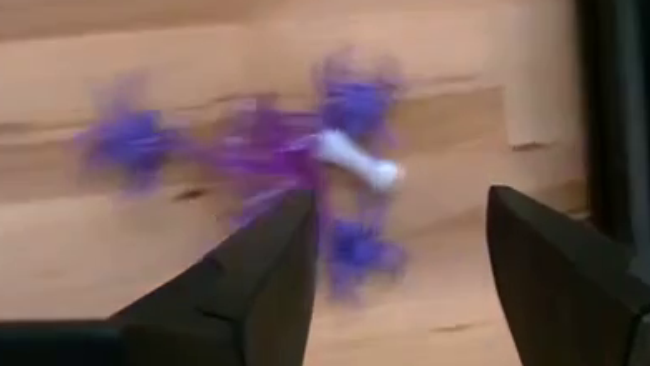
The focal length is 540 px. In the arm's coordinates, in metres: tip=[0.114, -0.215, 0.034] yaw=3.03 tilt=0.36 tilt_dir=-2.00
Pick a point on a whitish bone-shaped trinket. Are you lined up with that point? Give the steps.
Whitish bone-shaped trinket: at (359, 162)
Going straight down, the gripper lands at: (376, 175)
Gap right in the picture ~ -0.006 m
Gap up in the picture ~ 0.004 m
Picture right, in the arm's axes = (cos(yaw), sin(yaw)) = (cos(3.03), sin(3.03)) = (-0.994, 0.111)
Picture up, in the arm's axes = (-sin(yaw), cos(yaw)) = (-0.111, -0.994)
Move = gap right * picture right + gap up * picture up = -0.006 * (-0.994, 0.111) + 0.004 * (-0.111, -0.994) = (0.006, -0.005) m
New position = tip + move = (0.114, -0.215) + (0.006, -0.005) = (0.120, -0.220) m
Length of the move = sqrt(0.006**2 + (-0.005)**2) = 0.008 m
Lined up (within 0.02 m)? 0.008 < 0.02, so yes
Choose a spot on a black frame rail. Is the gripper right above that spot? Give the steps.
Black frame rail: at (622, 15)
Going straight down, the gripper lands at: (376, 175)
Gap right in the picture ~ 0.070 m
Gap up in the picture ~ 0.047 m
Picture right, in the arm's axes = (cos(yaw), sin(yaw)) = (cos(3.03), sin(3.03)) = (-0.994, 0.111)
Picture up, in the arm's axes = (-sin(yaw), cos(yaw)) = (-0.111, -0.994)
Move = gap right * picture right + gap up * picture up = 0.070 * (-0.994, 0.111) + 0.047 * (-0.111, -0.994) = (-0.075, -0.039) m
New position = tip + move = (0.114, -0.215) + (-0.075, -0.039) = (0.039, -0.254) m
Length of the move = sqrt((-0.075)**2 + (-0.039)**2) = 0.085 m
Lined up (within 0.02 m)? 0.085 >= 0.02, so no
